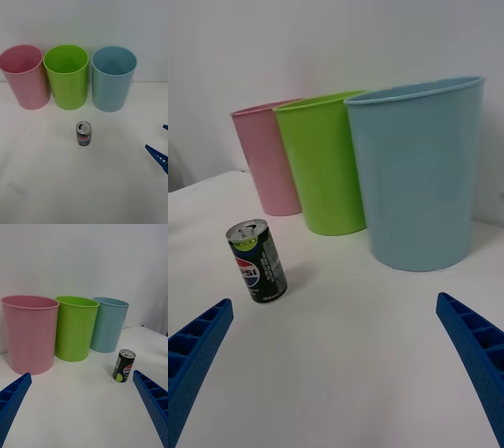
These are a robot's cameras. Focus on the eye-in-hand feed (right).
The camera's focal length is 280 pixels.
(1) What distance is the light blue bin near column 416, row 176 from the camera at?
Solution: I'd say 12.2 inches.
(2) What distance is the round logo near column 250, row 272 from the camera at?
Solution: I'd say 13.6 inches.
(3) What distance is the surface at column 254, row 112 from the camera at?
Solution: I'd say 20.0 inches.
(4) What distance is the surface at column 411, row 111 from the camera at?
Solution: I'd say 10.8 inches.
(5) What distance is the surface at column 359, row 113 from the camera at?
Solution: I'd say 12.2 inches.
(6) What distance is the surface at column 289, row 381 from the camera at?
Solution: I'd say 10.6 inches.
